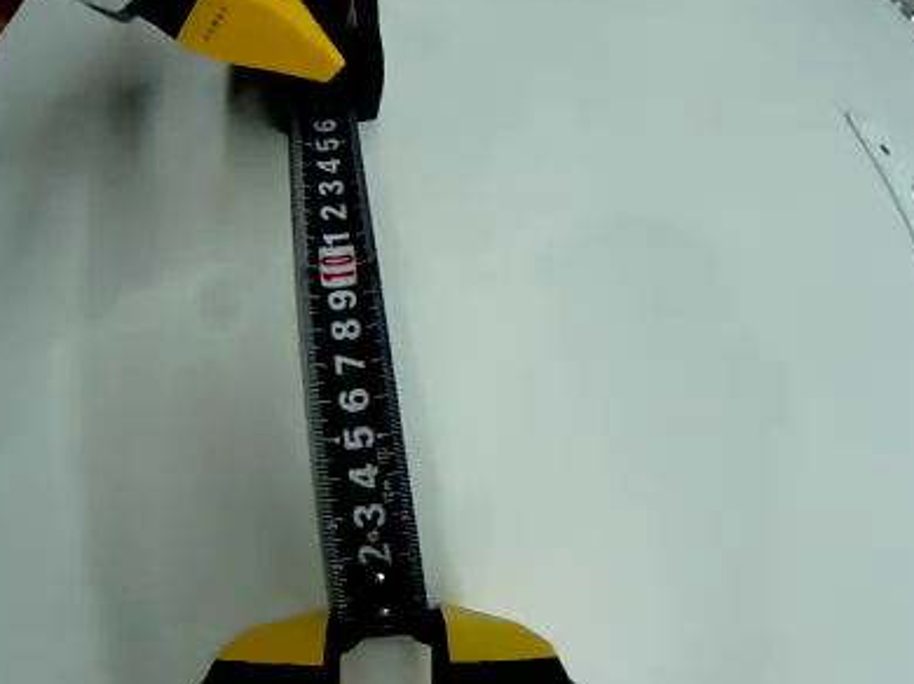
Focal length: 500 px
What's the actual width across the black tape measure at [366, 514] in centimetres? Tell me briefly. About 2.1 cm across.
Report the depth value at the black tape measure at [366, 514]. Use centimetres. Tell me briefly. Roughly 11.5 cm.
